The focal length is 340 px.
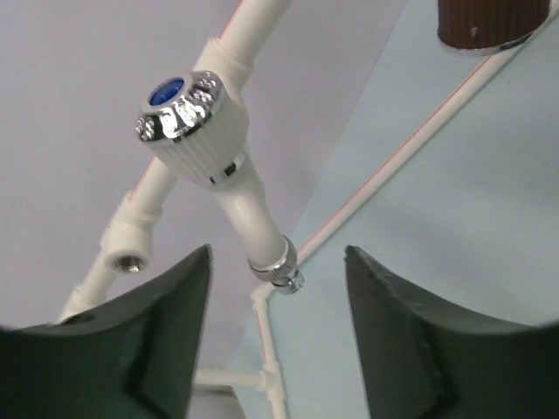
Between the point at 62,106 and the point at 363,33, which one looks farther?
the point at 363,33

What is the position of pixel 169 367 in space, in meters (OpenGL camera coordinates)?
(-0.031, -0.043, -0.094)

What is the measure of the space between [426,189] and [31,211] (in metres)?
0.63

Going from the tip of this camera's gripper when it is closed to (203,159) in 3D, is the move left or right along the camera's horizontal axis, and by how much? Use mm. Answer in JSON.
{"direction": "left", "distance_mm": 28}

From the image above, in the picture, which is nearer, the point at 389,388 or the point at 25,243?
the point at 389,388

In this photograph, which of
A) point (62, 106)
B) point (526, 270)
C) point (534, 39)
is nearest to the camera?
point (526, 270)

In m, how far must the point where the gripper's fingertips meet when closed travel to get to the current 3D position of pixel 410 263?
0.40

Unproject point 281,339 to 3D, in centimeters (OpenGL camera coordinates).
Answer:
(-0.2, -25.1, -67.4)

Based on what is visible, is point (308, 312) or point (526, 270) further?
point (308, 312)

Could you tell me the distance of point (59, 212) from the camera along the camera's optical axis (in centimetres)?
56.1

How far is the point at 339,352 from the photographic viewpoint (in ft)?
1.81

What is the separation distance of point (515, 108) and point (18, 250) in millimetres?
778

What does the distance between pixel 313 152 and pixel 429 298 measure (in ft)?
2.20

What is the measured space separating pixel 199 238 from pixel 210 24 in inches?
15.41

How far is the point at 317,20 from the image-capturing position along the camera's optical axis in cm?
64.9

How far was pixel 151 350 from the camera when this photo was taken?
82 mm

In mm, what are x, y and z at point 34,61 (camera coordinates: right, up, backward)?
(-355, 216, -483)

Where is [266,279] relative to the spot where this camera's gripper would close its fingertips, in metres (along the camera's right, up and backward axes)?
(-0.006, -0.016, -0.021)

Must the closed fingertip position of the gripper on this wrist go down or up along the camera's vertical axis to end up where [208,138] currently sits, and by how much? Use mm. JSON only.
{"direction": "up", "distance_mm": 45}

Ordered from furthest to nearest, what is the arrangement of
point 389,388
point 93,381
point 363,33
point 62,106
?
point 363,33, point 62,106, point 389,388, point 93,381

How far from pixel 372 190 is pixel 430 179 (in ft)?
0.36

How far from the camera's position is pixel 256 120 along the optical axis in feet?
2.18

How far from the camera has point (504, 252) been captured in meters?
0.40

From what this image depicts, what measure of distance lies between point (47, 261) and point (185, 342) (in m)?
0.60

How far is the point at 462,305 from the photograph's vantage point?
0.42 metres

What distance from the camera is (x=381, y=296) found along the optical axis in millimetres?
94

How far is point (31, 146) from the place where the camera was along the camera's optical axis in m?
0.52
